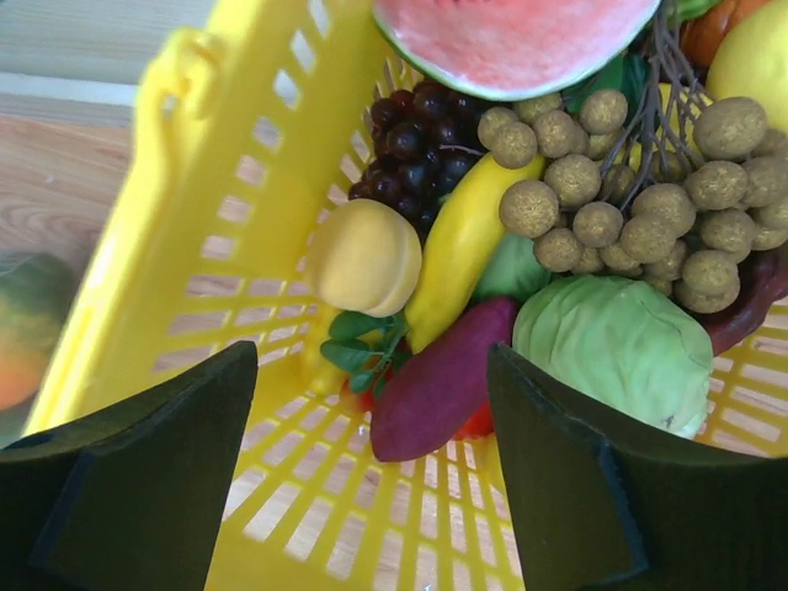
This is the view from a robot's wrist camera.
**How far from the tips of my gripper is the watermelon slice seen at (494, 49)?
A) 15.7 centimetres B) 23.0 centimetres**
A)

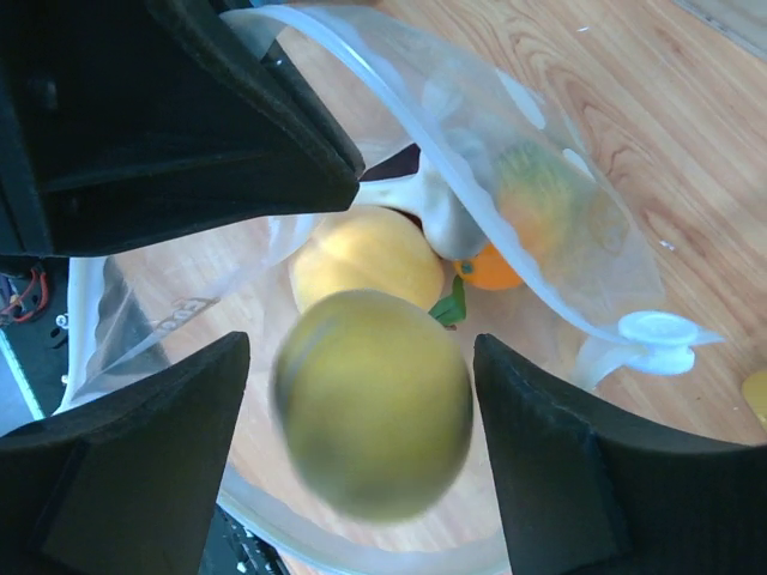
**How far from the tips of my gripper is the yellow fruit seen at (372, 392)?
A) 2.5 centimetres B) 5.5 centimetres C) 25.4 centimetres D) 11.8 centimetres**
A)

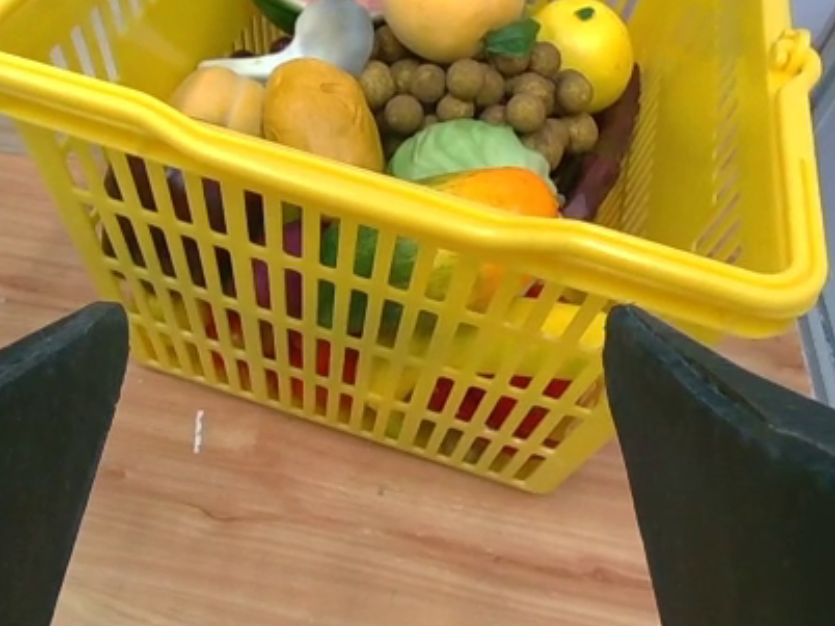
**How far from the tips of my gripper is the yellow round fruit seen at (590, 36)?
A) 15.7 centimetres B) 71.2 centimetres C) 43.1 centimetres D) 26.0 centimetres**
C)

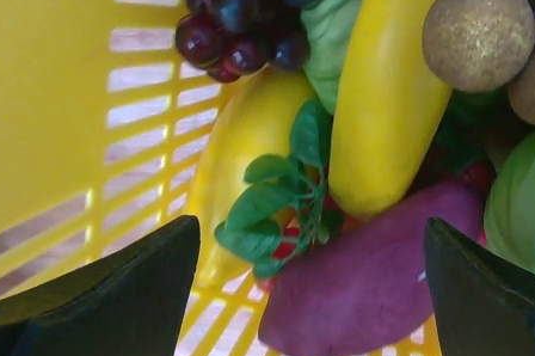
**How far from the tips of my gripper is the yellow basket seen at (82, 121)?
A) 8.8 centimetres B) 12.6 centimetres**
A)

